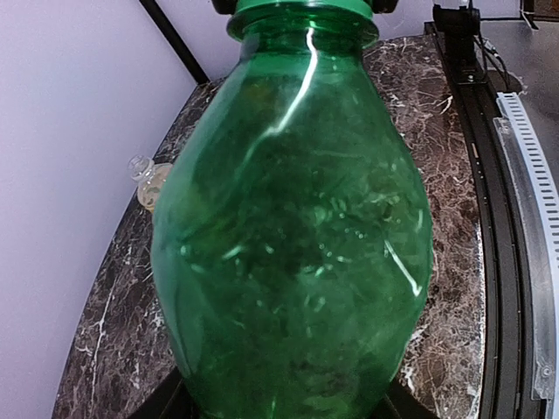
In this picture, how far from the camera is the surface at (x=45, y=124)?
19.6 in
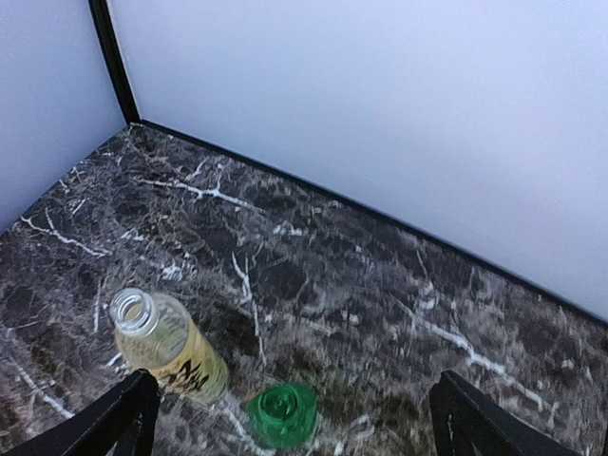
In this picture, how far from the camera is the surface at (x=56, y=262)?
17.5 in
